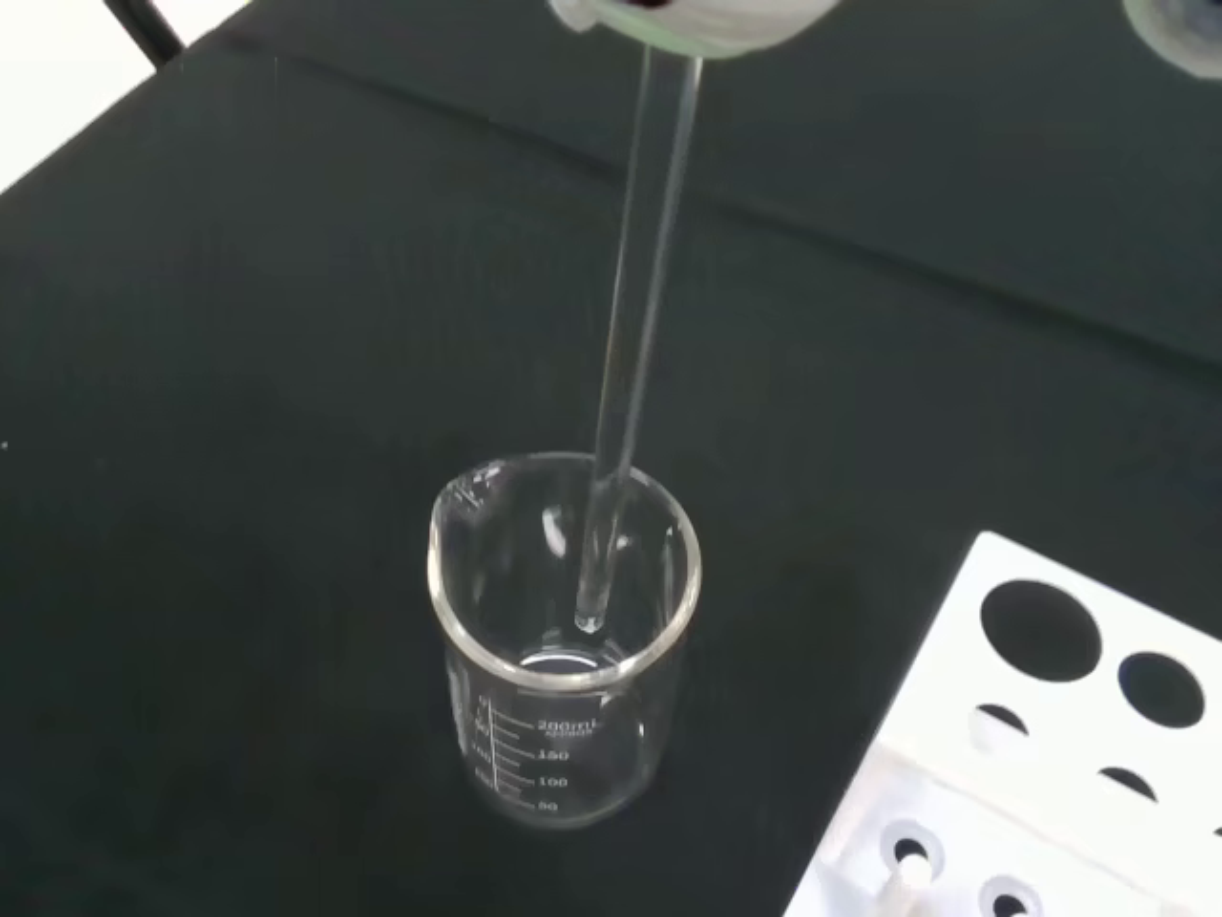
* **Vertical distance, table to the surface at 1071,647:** 3.1 in
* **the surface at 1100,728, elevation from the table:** 3.3 in
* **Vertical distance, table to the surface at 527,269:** 0.0 in
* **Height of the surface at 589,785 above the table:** 1.0 in
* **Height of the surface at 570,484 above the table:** 3.4 in
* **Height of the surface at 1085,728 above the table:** 3.3 in
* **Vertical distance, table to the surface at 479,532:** 3.0 in
